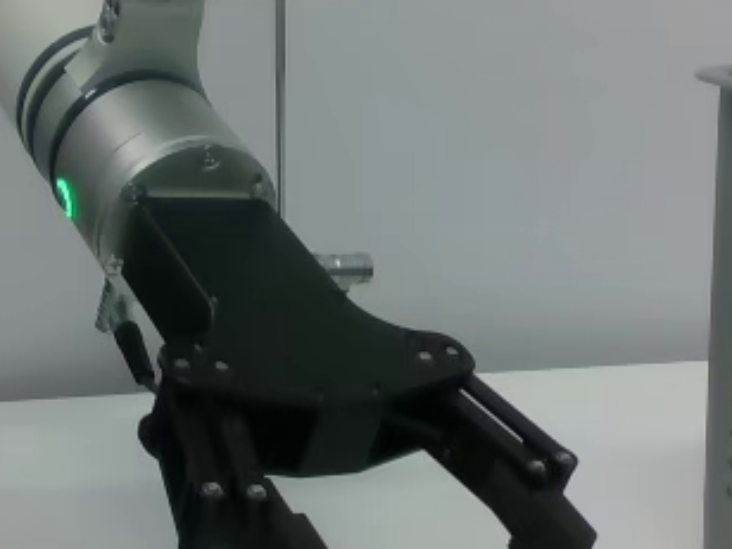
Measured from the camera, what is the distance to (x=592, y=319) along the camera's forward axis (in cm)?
88.0

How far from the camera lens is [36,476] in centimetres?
65.9

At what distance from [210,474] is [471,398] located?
0.288 ft

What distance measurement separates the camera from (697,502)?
0.645 metres

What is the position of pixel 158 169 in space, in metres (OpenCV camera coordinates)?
(-0.067, -0.034, 0.461)

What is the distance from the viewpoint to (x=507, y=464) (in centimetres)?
40.1

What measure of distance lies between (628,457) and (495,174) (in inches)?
8.38

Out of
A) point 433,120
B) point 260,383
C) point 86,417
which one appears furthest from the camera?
point 433,120

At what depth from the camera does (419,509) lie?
629 mm

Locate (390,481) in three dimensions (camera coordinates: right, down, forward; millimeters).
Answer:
(11, 95, 663)

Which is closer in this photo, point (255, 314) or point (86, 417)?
point (255, 314)

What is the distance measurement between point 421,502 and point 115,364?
0.249m

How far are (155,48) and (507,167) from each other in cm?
38.8

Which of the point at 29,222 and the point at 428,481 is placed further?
the point at 29,222

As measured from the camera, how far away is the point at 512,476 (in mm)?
400

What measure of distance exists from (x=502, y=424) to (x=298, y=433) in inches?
2.33

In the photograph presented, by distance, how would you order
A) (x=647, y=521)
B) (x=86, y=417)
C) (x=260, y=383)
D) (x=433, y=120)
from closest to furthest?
(x=260, y=383), (x=647, y=521), (x=86, y=417), (x=433, y=120)

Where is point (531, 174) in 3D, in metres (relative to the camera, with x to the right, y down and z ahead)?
(0.095, -0.058, 0.851)

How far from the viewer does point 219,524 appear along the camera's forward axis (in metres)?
0.359

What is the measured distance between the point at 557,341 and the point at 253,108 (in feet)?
0.764

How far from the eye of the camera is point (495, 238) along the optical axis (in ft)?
2.814

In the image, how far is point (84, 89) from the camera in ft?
1.604
